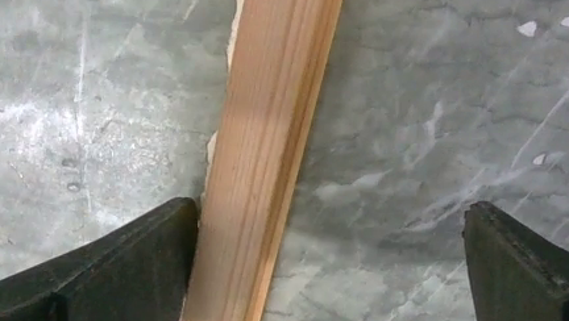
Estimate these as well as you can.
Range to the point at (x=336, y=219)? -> Along the camera's viewing axis, the point at (x=336, y=219) is 157mm out.
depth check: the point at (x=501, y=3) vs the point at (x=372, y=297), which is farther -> Depth comparison of the point at (x=501, y=3) and the point at (x=372, y=297): the farther is the point at (x=372, y=297).
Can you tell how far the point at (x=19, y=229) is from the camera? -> The photo places the point at (x=19, y=229) at a depth of 167mm.
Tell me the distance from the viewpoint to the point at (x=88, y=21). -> The photo places the point at (x=88, y=21) at a depth of 143mm.
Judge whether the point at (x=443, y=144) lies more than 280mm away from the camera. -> No.
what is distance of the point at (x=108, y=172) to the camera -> The point at (x=108, y=172) is at a depth of 158mm.
